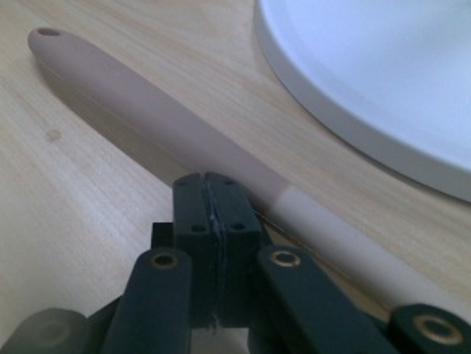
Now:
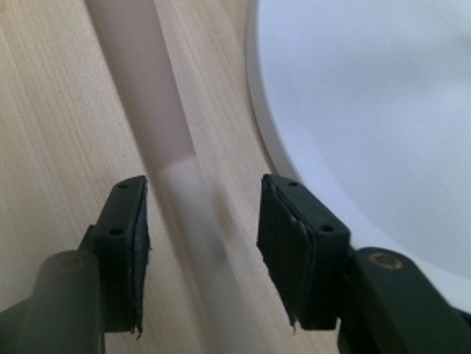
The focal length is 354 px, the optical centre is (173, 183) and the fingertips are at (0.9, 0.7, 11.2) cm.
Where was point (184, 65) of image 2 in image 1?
[239, 117]
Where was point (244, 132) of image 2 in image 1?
[328, 145]
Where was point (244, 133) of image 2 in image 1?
[329, 147]
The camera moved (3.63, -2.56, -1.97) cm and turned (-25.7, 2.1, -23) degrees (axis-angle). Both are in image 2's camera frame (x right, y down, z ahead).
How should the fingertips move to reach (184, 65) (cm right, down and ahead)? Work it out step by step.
In image 1: (239, 117)
Lens distortion: small
With the camera's turn undone = (239, 117) rotated by (25.7, -2.1, 23) degrees = (297, -32)
Shift in x = 297 - 184 = 113 px
Pixels from centre = 297 - 173 = 124 px
Depth = (focal length * move right - pixels from centre * move ahead) / shift = (354 * 3.63 - 124 * (-1.97)) / 113 = (1285.02 - (-244.28)) / 113 = 1529.3 / 113 = 13.5 cm
Right of the camera = (x - centre x) * depth / focal length = (184 - 173) * 13.5 / 354 = 0.4 cm
Down from the camera = (y - centre y) * depth / focal length = (65 - 183) * 13.5 / 354 = -4.5 cm
Offset = (right, down, depth) - fingertips = (0.4, -4.5, 13.5) - (0.9, 0.7, 11.2) = (-0.5, -5.2, 2.3) cm
Would closing now pinch that exact spot? no
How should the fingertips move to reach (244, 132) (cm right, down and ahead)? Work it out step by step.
In image 1: (328, 145)
Lens distortion: small
With the camera's turn undone = (328, 145) rotated by (25.7, -2.1, 23) degrees = (366, 45)
Shift in x = 366 - 244 = 122 px
Pixels from centre = 366 - 173 = 193 px
Depth = (focal length * move right - pixels from centre * move ahead) / shift = (354 * 3.63 - 193 * (-1.97)) / 122 = (1285.02 - (-380.21)) / 122 = 1665.23 / 122 = 13.6 cm
Right of the camera = (x - centre x) * depth / focal length = (244 - 173) * 13.6 / 354 = 2.7 cm
Down from the camera = (y - centre y) * depth / focal length = (132 - 183) * 13.6 / 354 = -2.0 cm
Offset = (right, down, depth) - fingertips = (2.7, -2.0, 13.6) - (0.9, 0.7, 11.2) = (1.8, -2.7, 2.4) cm
Would closing now pinch that exact spot? no
